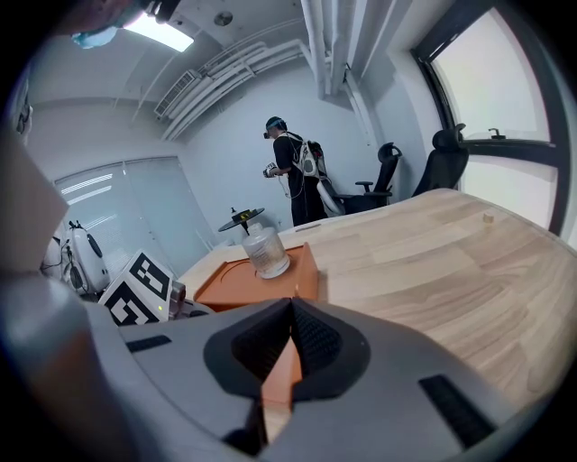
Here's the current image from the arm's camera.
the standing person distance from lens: 1.25 metres
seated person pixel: seated person not found
